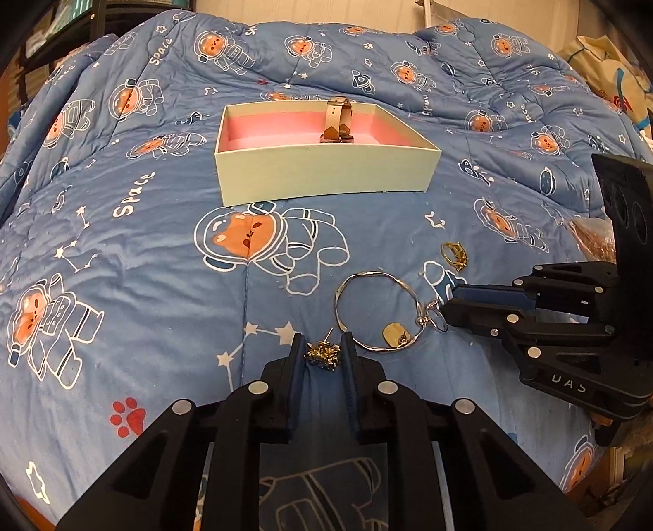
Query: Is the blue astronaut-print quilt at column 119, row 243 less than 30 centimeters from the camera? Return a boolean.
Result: true
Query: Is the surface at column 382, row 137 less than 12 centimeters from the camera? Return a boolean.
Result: false
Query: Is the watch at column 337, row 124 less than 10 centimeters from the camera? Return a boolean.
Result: false
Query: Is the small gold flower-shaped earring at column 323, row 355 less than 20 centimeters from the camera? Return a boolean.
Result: true
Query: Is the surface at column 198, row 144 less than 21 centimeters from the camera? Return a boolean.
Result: false
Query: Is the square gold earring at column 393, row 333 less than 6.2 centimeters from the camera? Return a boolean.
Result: false
